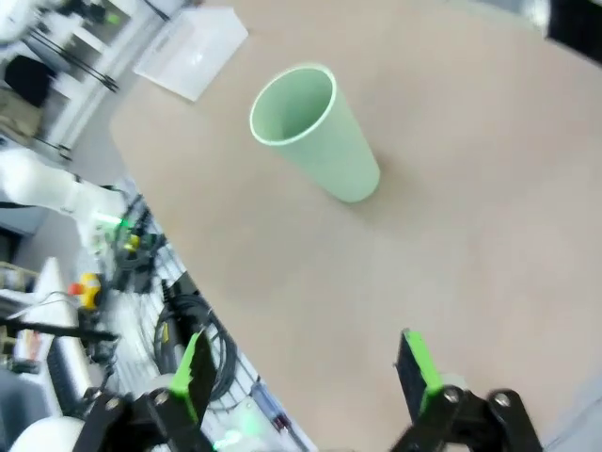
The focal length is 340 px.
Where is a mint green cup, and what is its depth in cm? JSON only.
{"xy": [314, 131], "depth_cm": 26.0}
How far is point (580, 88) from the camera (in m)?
0.294
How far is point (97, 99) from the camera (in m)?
3.122
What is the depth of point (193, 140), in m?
0.602
